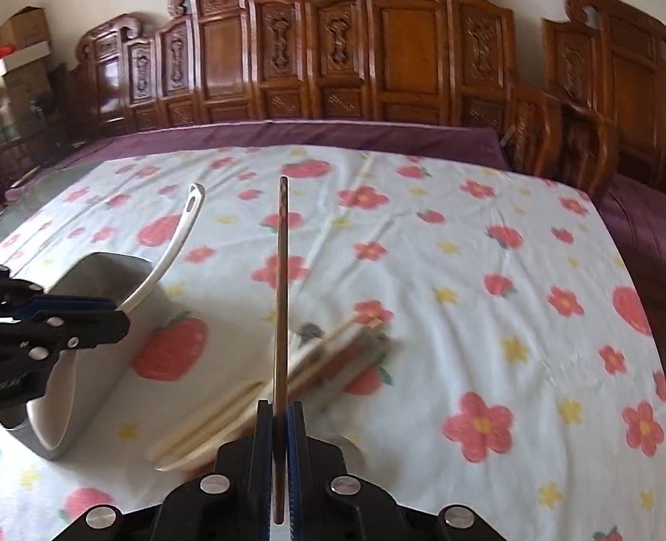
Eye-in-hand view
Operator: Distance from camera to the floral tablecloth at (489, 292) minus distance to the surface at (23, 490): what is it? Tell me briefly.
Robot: The gap is 17cm.
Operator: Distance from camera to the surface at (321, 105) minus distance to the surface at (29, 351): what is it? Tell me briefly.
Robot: The gap is 113cm.
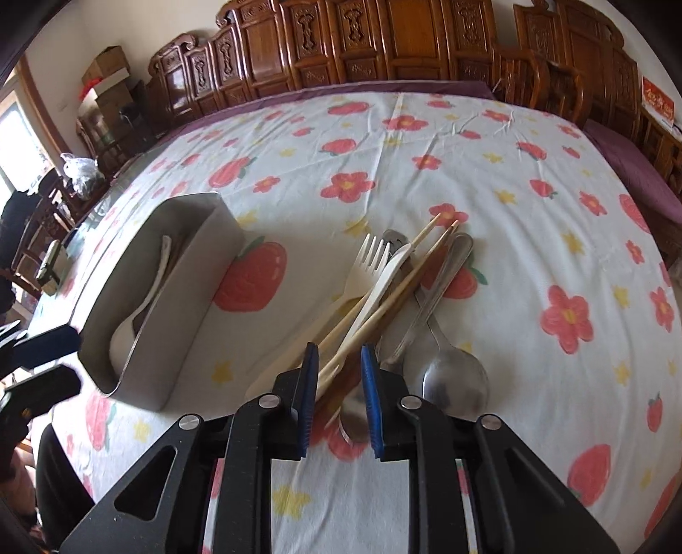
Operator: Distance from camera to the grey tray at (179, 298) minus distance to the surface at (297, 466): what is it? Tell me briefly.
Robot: The gap is 5cm.
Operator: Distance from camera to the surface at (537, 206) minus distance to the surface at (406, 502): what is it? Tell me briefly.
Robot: The gap is 9cm.
